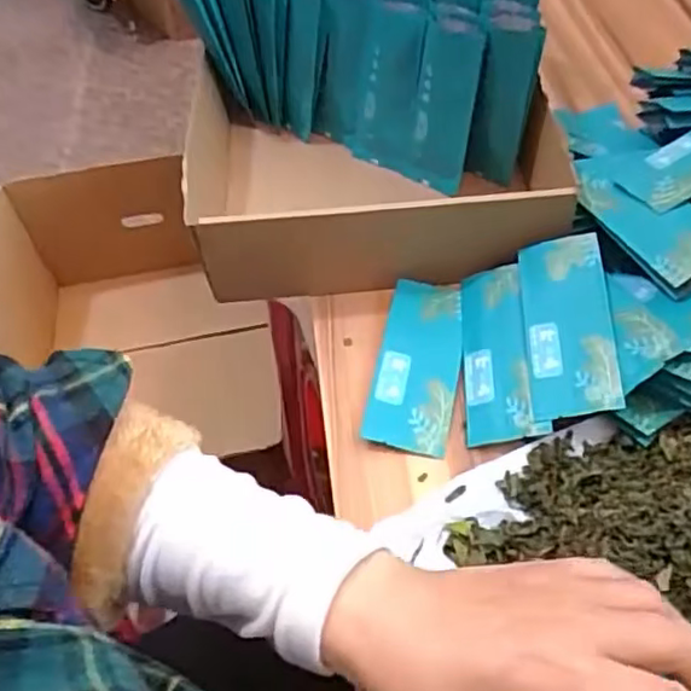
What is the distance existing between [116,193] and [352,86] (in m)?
0.36

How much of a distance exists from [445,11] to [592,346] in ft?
0.97

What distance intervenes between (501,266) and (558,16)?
32.2 cm

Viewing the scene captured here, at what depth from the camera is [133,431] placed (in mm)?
338

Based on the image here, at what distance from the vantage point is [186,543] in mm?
308

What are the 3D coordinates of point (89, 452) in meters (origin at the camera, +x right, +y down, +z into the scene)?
(-0.110, 0.046, 0.325)

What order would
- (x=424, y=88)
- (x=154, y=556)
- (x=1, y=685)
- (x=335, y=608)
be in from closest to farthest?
(x=1, y=685), (x=335, y=608), (x=154, y=556), (x=424, y=88)

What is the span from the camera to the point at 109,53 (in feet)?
6.85

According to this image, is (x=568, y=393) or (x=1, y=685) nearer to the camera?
(x=1, y=685)

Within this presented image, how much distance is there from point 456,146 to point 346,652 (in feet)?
1.45

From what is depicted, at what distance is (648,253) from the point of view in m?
0.47

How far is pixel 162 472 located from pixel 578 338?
0.28 metres

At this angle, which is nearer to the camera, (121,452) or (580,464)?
(121,452)

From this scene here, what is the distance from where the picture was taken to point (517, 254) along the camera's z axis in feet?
1.70

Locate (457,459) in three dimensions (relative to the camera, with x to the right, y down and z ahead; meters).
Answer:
(0.071, 0.072, 0.461)

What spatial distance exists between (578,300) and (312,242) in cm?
18.7

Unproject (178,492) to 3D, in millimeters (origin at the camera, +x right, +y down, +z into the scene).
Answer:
(-73, 64, 326)

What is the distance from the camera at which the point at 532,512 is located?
41.9 cm

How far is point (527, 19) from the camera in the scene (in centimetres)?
54.3

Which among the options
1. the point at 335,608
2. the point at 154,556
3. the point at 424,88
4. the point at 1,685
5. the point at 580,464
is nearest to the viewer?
the point at 1,685

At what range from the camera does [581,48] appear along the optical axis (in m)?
0.69

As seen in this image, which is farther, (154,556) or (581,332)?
(581,332)

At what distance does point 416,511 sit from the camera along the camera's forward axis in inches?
16.49
